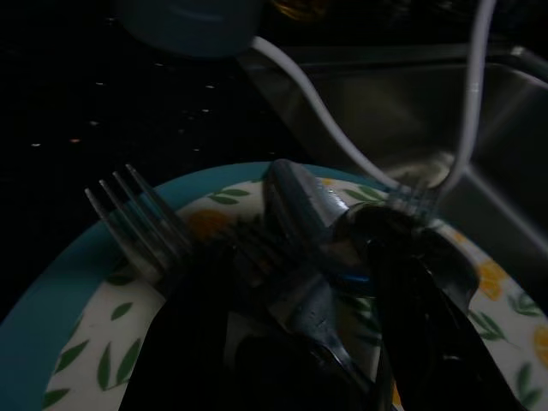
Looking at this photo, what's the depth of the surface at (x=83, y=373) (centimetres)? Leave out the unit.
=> 10
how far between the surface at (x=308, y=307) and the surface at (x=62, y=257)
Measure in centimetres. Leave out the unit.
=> 8
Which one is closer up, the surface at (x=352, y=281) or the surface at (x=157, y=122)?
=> surface at (x=352, y=281)
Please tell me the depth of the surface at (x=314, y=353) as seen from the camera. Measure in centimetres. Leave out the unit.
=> 10
